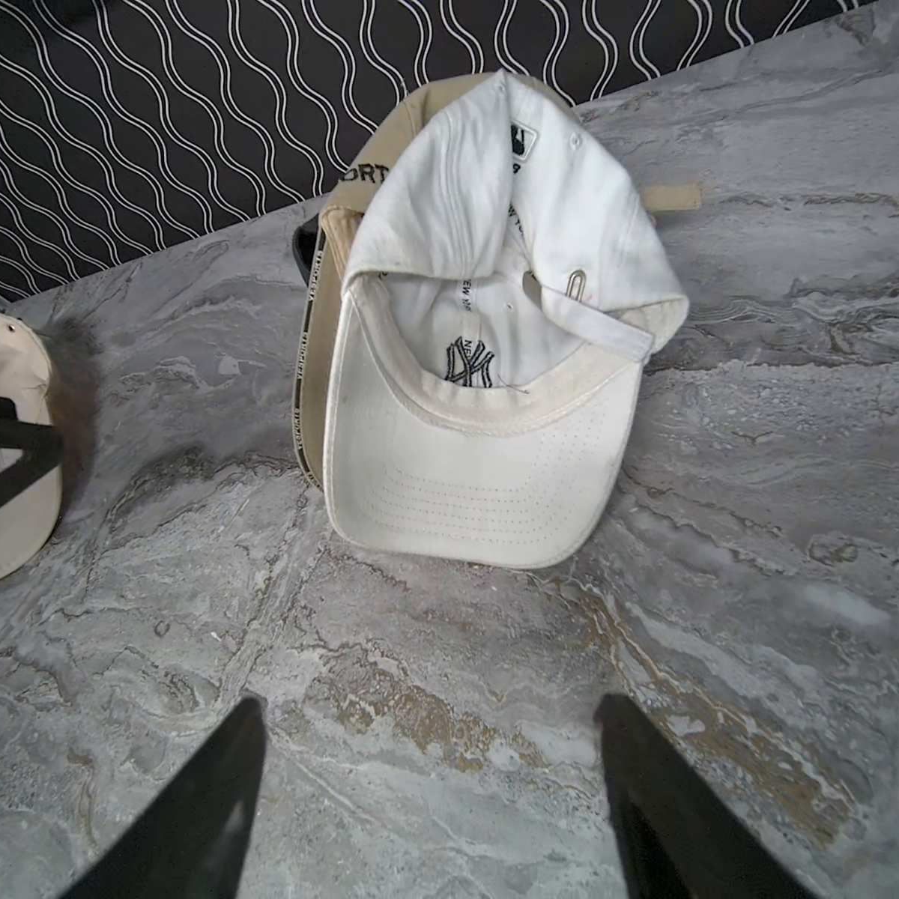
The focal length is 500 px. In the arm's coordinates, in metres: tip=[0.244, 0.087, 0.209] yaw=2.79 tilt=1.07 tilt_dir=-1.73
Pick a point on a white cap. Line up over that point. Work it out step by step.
White cap: pixel (512, 288)
Going straight down, the gripper lands at: (569, 767)
Error right in the picture ≈ 0.003 m
Error up in the picture ≈ 0.254 m
Picture right, in the arm's axes = (cos(yaw), sin(yaw)) = (cos(2.79), sin(2.79)) = (-0.939, 0.344)
Picture up, in the arm's axes = (-sin(yaw), cos(yaw)) = (-0.344, -0.939)
Move = error right × picture right + error up × picture up = 0.003 × (-0.939, 0.344) + 0.254 × (-0.344, -0.939) = (-0.090, -0.237) m
New position = tip + move = (0.244, 0.087) + (-0.090, -0.237) = (0.154, -0.150) m
Length of the move = √((-0.090)² + (-0.237)²) = 0.254 m
Lined up to begin with (within 0.02 m)? 0.254 ≥ 0.02, so no
